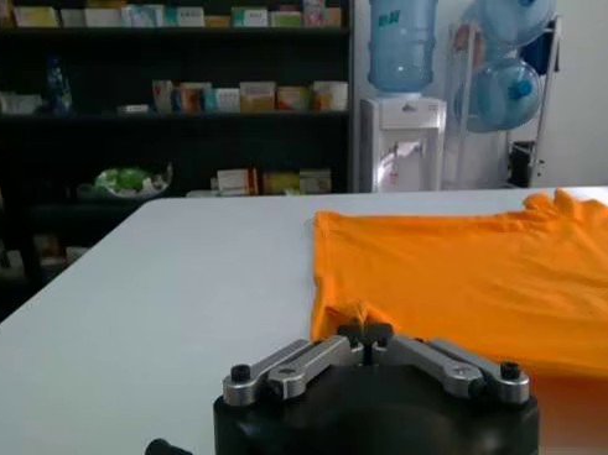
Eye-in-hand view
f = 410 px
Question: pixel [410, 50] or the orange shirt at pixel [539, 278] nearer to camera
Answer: orange shirt at pixel [539, 278]

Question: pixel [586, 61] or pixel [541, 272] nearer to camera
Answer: pixel [541, 272]

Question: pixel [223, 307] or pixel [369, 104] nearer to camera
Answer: pixel [223, 307]

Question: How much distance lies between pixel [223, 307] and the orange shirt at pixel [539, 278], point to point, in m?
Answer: 0.33

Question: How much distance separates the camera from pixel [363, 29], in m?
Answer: 1.75

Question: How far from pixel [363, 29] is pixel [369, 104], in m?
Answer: 0.41

